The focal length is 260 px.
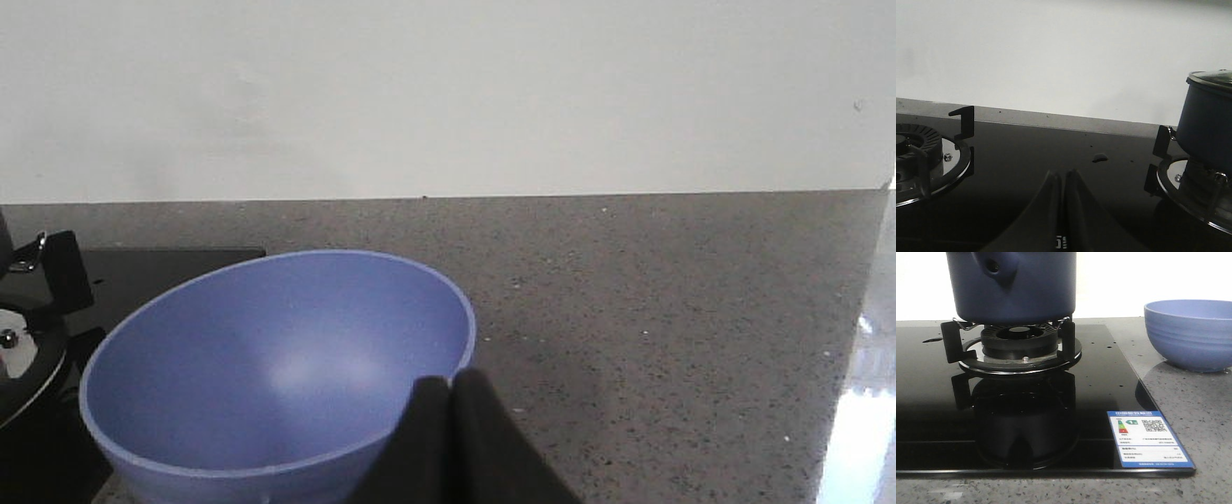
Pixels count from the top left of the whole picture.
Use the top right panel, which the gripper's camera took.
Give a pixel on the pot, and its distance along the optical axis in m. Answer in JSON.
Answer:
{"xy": [1205, 128], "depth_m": 0.284}

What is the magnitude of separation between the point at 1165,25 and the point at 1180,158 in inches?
10.82

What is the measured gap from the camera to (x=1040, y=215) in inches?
3.01

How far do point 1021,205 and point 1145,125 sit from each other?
378mm

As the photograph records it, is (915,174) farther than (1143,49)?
No

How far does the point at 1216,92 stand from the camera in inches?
10.49

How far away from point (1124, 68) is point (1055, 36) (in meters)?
0.160

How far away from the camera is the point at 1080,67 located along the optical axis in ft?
1.804

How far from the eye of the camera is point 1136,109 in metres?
0.585

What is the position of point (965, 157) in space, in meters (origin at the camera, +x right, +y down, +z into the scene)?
(-0.135, 0.058, 0.356)

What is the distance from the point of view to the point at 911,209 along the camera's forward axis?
267 mm

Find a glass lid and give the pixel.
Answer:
[1211,79]

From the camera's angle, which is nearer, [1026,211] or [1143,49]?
[1026,211]

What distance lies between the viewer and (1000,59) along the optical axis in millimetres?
539

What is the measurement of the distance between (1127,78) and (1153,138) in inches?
5.56

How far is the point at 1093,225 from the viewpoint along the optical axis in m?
0.072

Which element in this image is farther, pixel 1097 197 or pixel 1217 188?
pixel 1097 197

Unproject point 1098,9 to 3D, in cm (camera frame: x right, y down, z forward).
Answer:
(6.8, -20.8, 51.2)

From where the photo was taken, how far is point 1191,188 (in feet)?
1.091
